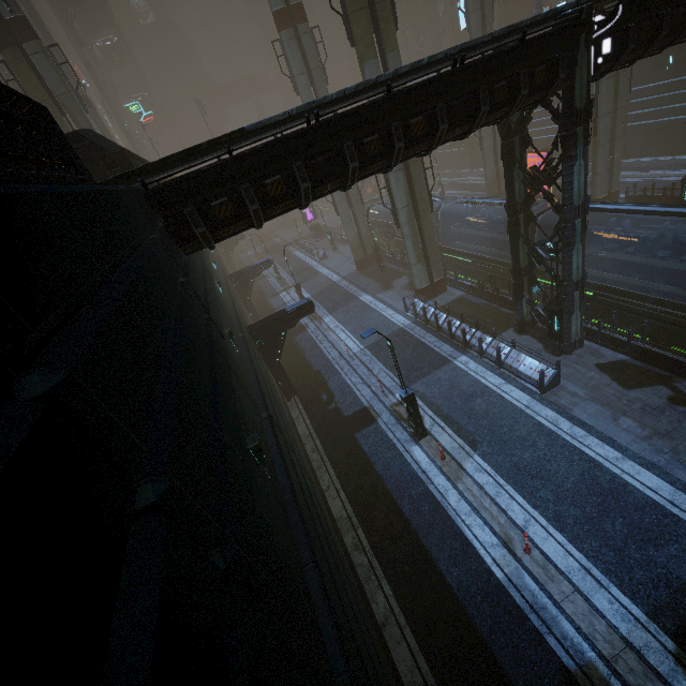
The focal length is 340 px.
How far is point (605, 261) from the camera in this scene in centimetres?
1662

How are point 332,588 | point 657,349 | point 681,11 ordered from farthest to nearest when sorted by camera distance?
1. point 657,349
2. point 681,11
3. point 332,588

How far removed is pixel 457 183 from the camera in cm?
4819

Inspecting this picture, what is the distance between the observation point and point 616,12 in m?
9.51

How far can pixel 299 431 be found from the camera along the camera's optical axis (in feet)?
56.4

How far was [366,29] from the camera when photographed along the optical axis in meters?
16.1

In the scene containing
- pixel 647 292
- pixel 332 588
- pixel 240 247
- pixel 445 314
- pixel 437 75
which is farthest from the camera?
pixel 240 247

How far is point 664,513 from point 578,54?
13.3 metres

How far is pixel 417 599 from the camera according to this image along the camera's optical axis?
9.80m

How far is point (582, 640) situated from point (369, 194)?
198ft

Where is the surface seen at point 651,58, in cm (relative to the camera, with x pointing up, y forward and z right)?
(2393, 2884, 2591)

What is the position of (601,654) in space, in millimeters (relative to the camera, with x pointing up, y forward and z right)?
(-7089, 7809, 5893)

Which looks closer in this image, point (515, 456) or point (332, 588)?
point (332, 588)

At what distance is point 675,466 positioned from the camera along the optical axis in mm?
10391

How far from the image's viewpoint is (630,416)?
12.2 meters

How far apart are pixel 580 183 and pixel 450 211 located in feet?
44.0

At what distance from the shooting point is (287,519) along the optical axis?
6.12m

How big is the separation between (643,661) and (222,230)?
13584mm

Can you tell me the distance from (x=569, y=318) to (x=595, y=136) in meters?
17.5

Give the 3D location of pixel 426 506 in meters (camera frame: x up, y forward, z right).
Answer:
(-5.69, 11.93, 2.89)

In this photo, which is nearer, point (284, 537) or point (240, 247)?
point (284, 537)

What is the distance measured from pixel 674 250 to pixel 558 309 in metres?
4.97

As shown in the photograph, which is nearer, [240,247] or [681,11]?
[681,11]
